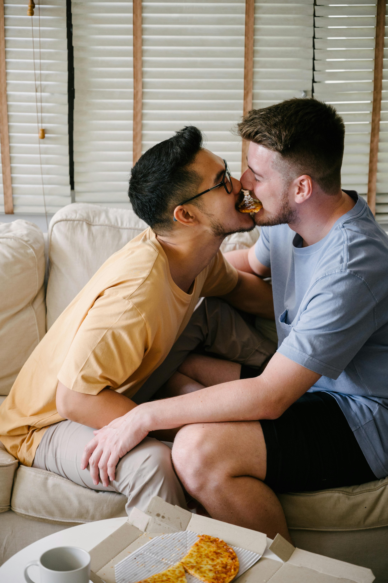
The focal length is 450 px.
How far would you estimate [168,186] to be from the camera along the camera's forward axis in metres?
1.42

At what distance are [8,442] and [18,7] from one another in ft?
9.09

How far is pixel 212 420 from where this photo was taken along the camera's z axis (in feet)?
3.97

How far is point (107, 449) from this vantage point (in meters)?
1.19

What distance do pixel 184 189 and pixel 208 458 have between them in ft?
2.65

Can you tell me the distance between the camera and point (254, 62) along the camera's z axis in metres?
3.04

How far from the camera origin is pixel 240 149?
314 centimetres

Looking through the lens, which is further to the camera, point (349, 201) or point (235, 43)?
point (235, 43)

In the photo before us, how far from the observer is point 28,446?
54.6 inches

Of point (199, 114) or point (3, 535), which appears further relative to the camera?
point (199, 114)

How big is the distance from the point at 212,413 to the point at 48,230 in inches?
47.2

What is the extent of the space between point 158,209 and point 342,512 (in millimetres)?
1048

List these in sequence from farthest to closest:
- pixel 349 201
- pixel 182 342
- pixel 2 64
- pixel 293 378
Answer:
pixel 2 64 → pixel 182 342 → pixel 349 201 → pixel 293 378

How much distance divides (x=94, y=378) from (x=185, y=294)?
16.5 inches

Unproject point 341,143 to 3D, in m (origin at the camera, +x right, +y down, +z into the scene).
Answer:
(0.46, -0.46, 1.39)

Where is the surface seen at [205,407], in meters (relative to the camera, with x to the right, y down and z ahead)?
(0.03, 0.31, 1.21)

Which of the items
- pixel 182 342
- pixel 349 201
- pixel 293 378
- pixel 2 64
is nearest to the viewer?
pixel 293 378

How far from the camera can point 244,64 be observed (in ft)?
9.91

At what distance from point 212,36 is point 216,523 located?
9.96ft

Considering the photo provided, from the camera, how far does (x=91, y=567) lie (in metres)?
0.79

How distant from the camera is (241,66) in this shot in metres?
3.03

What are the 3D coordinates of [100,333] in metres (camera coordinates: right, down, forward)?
(-0.25, 0.11, 1.20)

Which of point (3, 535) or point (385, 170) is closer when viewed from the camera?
point (3, 535)
